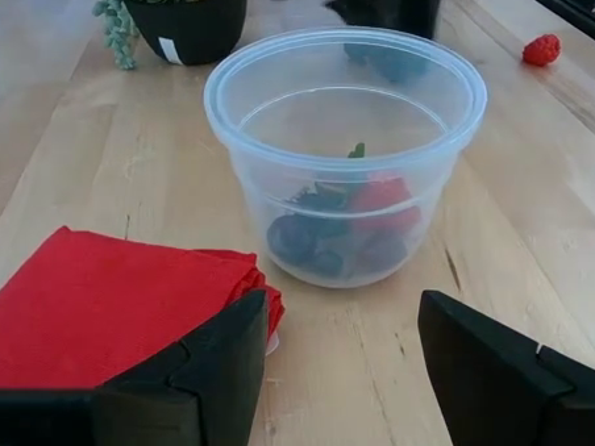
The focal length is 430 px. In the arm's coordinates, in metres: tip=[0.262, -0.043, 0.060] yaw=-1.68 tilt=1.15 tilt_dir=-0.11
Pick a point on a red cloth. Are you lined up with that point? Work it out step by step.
Red cloth: at (94, 312)
Going straight down, the gripper lands at: (339, 426)
Offset right in the image ≈ -0.091 m
Offset up in the image ≈ 0.028 m
Image right, in the arm's axes = (cos(yaw), sin(yaw)) = (cos(-1.68), sin(-1.68)) = (-0.109, -0.994)
Image up, in the arm's axes = (-sin(yaw), cos(yaw)) = (0.994, -0.109)
Move = offset right * image right + offset up * image up = -0.091 * (-0.109, -0.994) + 0.028 * (0.994, -0.109) = (0.038, 0.087) m
Target = tip + move = (0.262, -0.043) + (0.038, 0.087) = (0.300, 0.044) m
Length of the move = sqrt(0.038^2 + 0.087^2) = 0.095 m
Lined up (within 0.02 m)? 0.095 >= 0.02, so no
